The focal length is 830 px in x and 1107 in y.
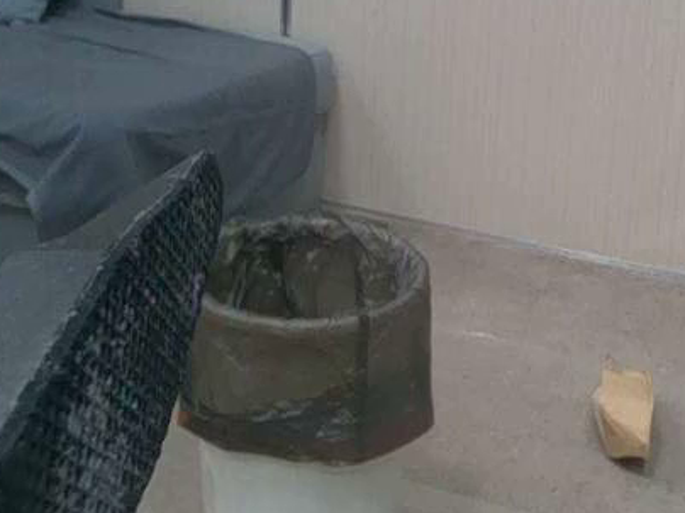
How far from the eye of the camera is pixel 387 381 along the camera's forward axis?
790mm

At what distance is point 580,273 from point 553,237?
121mm

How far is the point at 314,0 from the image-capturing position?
5.996 ft

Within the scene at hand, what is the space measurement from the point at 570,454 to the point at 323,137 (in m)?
0.96

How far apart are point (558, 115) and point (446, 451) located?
73.9 cm

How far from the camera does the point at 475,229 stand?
5.852 feet

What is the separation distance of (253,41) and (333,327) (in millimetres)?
1125

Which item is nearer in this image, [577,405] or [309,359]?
[309,359]

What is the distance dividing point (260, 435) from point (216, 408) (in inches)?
1.75

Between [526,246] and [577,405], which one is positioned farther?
[526,246]

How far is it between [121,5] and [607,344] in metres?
1.30

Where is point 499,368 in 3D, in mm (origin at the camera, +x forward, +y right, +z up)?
(1282, 247, -131)

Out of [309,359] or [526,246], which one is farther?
[526,246]

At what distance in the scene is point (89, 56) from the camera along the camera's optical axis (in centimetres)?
152.3

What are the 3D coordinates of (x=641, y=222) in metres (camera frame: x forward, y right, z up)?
(1.612, 0.608, 0.048)

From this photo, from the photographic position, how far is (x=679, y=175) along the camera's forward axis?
154.9cm

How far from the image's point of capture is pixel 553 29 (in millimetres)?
1598

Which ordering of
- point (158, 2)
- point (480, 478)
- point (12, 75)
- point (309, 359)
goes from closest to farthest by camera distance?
point (309, 359)
point (480, 478)
point (12, 75)
point (158, 2)

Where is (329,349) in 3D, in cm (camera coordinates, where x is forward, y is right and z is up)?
(76.7, -0.7, -6.2)

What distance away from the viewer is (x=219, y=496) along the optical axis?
2.796 ft

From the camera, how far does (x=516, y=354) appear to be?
131.5 cm

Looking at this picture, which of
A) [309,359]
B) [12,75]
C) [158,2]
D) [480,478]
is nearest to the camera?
[309,359]

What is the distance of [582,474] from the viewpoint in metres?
1.05
